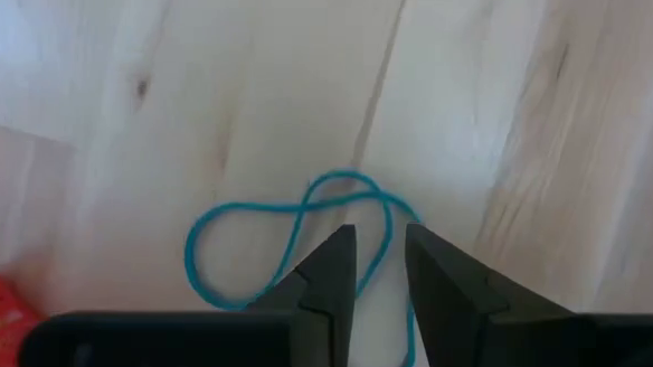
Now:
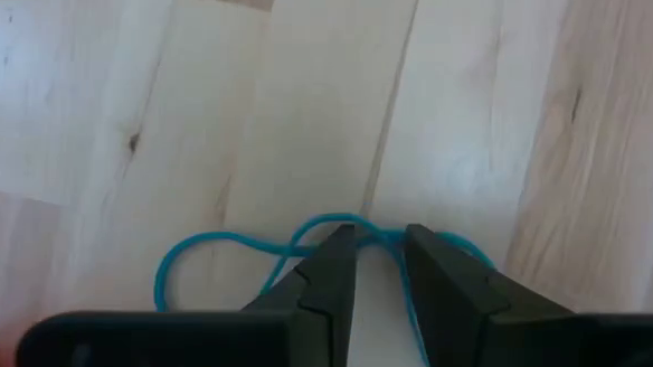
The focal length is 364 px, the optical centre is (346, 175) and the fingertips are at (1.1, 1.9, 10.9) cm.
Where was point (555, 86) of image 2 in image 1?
[541, 49]
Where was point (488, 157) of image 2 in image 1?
[473, 119]
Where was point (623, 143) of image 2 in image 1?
[602, 103]
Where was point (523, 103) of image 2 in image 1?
[511, 65]
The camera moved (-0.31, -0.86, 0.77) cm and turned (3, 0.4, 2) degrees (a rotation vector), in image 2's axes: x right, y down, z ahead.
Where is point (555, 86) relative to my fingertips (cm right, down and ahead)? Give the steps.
In image 1: (541, 49)
Lens distortion: small
Corrected for the turn = (541, 49) rotated by (-3, -0.4, -2) degrees = (530, 64)
Shift in x = 530 - 555 = -25 px
Pixels from centre = 530 - 346 = 184 px
Depth = (focal length · move right - pixels from centre · move ahead) / shift = (364 · (-0.31) - 184 · 0.77) / (-25) = (-112.84 - 141.68) / (-25) = -254.52 / (-25) = 10.2 cm
Right of the camera = (x - centre x) · depth / focal length = (555 - 346) · 10.2 / 364 = 5.9 cm
Down from the camera = (y - centre y) · depth / focal length = (86 - 175) · 10.2 / 364 = -2.5 cm
From the fingertips = (right, down, depth) - fingertips = (5.9, -2.5, 10.2) - (1.1, 1.9, 10.9) = (4.8, -4.4, -0.7) cm
Between the fingers? no
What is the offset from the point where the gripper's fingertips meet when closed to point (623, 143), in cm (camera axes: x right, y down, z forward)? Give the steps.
In image 1: (602, 103)
Lens distortion: small
Corrected for the turn = (602, 103) rotated by (-3, -0.4, -2) degrees = (594, 114)
Shift in x = 594 - 623 = -29 px
Pixels from centre = 594 - 346 = 248 px
Depth = (focal length · move right - pixels from centre · move ahead) / shift = (364 · (-0.31) - 248 · 0.77) / (-29) = (-112.84 - 190.96) / (-29) = -303.8 / (-29) = 10.5 cm
Right of the camera = (x - centre x) · depth / focal length = (623 - 346) · 10.5 / 364 = 8.0 cm
Down from the camera = (y - centre y) · depth / focal length = (143 - 175) · 10.5 / 364 = -0.9 cm
From the fingertips = (right, down, depth) - fingertips = (8.0, -0.9, 10.5) - (1.1, 1.9, 10.9) = (6.9, -2.8, -0.4) cm
Between the fingers? no
